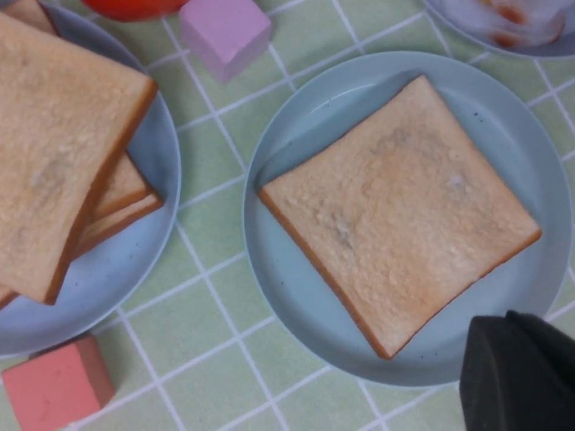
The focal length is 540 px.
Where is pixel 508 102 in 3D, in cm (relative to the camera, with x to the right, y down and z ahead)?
(12.8, -6.5, 31.3)

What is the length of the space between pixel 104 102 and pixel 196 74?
0.074 meters

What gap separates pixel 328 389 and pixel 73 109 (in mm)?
194

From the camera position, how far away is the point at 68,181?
0.799ft

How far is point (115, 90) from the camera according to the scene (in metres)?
0.252

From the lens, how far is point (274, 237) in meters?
0.302

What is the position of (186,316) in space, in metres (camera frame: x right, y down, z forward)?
(-0.055, 0.055, 0.294)

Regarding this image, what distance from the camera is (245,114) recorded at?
312 millimetres

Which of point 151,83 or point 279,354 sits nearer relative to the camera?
point 151,83

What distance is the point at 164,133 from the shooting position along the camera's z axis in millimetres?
289

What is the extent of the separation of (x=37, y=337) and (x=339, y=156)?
18.2 centimetres

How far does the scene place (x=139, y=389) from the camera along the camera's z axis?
0.944 ft

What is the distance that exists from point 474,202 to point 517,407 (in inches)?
9.06

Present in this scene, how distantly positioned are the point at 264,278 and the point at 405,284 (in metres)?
0.077

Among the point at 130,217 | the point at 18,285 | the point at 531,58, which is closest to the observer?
the point at 18,285

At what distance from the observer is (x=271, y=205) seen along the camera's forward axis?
0.292 m

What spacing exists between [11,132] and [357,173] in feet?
0.558

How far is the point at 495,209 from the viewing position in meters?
0.303

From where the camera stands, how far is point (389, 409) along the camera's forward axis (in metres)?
0.301

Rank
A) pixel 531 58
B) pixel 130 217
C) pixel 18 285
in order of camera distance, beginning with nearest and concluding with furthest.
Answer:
pixel 18 285
pixel 130 217
pixel 531 58

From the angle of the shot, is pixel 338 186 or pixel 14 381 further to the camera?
pixel 338 186

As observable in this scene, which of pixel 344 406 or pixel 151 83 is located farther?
pixel 344 406

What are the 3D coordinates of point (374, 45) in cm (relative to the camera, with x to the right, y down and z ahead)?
(5.2, -10.2, 32.7)
